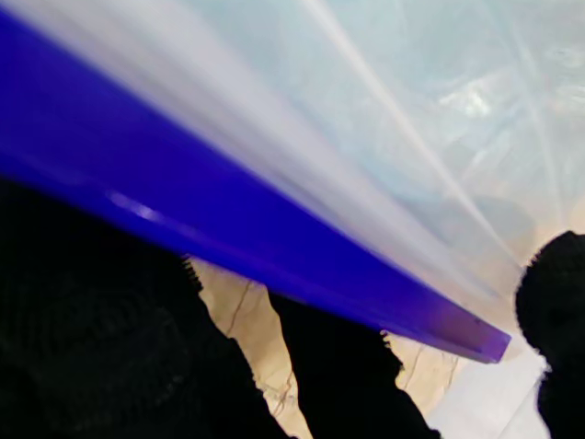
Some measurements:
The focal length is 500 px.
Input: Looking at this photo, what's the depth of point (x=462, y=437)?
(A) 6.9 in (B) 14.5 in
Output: B
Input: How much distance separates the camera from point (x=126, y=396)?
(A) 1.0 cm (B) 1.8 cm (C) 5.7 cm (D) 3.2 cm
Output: C
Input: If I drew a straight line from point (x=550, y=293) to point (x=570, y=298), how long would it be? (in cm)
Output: 0.4 cm.
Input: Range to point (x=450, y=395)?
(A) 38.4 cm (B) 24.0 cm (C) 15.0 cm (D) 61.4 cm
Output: A
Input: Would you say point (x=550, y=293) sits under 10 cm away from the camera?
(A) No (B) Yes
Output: B
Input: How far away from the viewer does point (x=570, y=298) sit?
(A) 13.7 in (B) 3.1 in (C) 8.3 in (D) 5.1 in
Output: B
